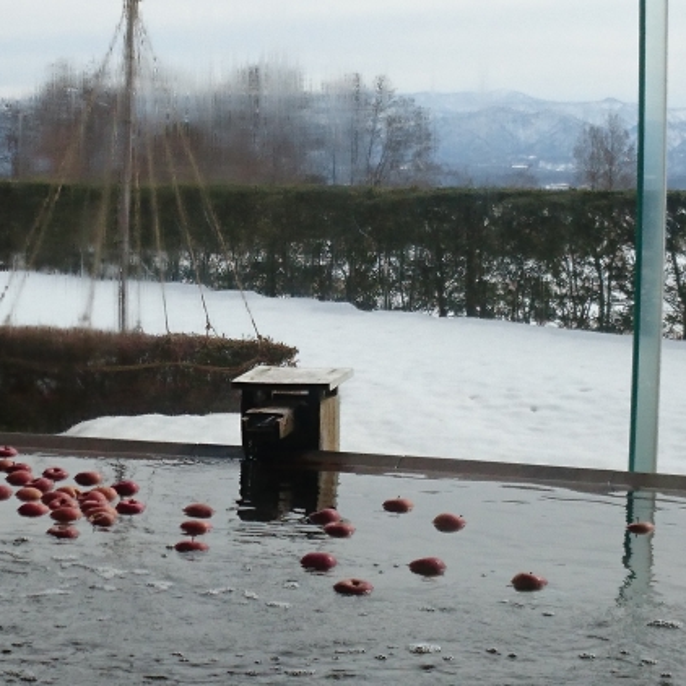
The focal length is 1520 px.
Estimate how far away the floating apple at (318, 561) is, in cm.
339.5
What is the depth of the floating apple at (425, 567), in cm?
336.9
